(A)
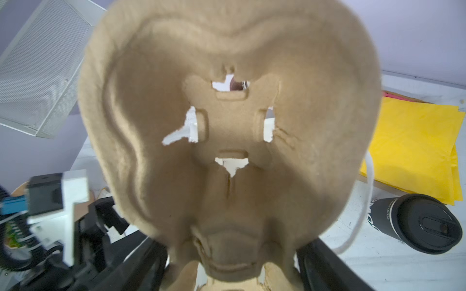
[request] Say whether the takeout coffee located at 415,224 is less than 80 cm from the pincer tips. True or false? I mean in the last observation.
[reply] true
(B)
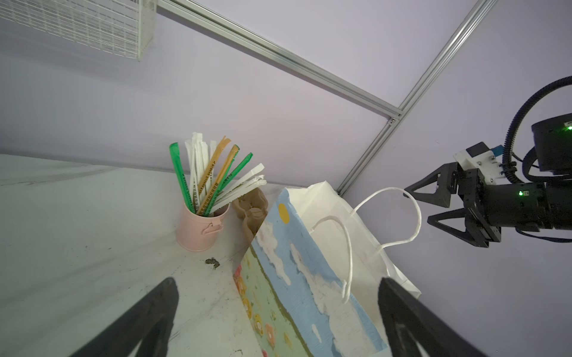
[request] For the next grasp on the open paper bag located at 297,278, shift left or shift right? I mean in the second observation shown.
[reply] Pretty sure it's right.
